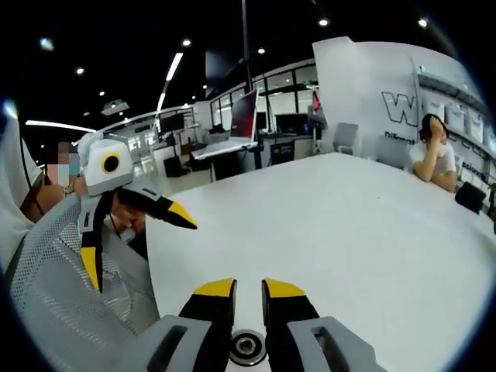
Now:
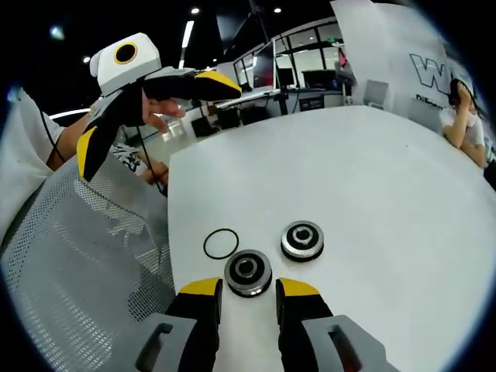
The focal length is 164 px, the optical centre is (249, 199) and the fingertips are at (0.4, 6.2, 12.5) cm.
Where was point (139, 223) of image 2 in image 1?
[120, 287]
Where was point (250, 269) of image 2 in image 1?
[250, 347]
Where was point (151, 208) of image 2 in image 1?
[130, 270]
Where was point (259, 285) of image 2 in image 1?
[258, 358]
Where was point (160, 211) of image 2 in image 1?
[141, 274]
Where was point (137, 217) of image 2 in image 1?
[119, 282]
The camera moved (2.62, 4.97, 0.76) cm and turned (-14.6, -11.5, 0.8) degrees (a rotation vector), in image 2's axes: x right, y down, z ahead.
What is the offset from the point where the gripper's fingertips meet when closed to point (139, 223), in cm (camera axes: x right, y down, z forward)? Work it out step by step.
Match in image 1: (120, 287)
Lens distortion: too large to triangulate
Depth by eye ~ 20.7 cm
Right of the camera ~ -16.8 cm
Down from the camera ~ 3.7 cm
Offset = (right, down, depth) - fingertips = (-16.8, 3.7, 20.7) - (0.4, 6.2, 12.5) = (-17.2, -2.5, 8.2) cm
If I closed now, would that point be between the fingertips? no
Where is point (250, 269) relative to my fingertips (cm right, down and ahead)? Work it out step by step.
Match in image 1: (250, 347)
Lens distortion: noticeable, but triangulation still works here
With the camera's turn undone = (250, 347) rotated by (14.6, 11.5, -0.8) degrees = (282, 286)
Shift in x = 282 - 250 = 32 px
Pixels from centre = 282 - 249 = 33 px
Depth = (focal length * move right - pixels from centre * move ahead) / shift = (164 * 2.62 - 33 * 0.76) / 32 = (429.68 - 25.08) / 32 = 404.6 / 32 = 12.6 cm
Right of the camera ~ 0.1 cm
Down from the camera ~ 5.8 cm
Offset = (right, down, depth) - fingertips = (0.1, 5.8, 12.6) - (0.4, 6.2, 12.5) = (-0.3, -0.4, 0.1) cm
If I closed now, would that point be between the fingertips? yes
